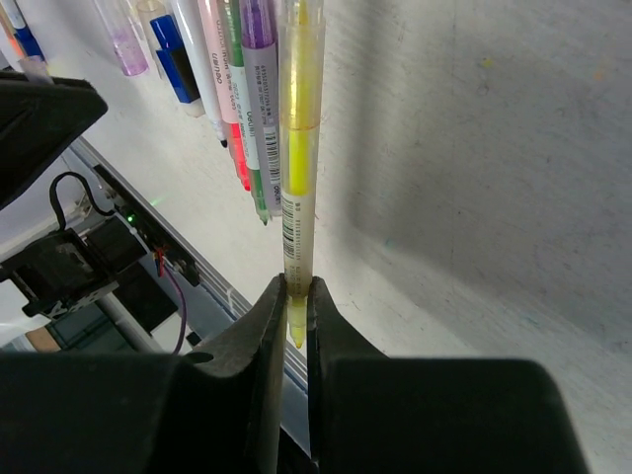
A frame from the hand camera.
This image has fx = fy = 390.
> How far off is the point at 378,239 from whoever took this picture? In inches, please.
6.0 in.
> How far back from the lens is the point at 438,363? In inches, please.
1.3 in.
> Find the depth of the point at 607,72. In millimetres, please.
69 mm.
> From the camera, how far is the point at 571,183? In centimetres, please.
8.6 cm.
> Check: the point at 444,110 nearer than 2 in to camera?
No.
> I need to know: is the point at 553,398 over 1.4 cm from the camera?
Yes.
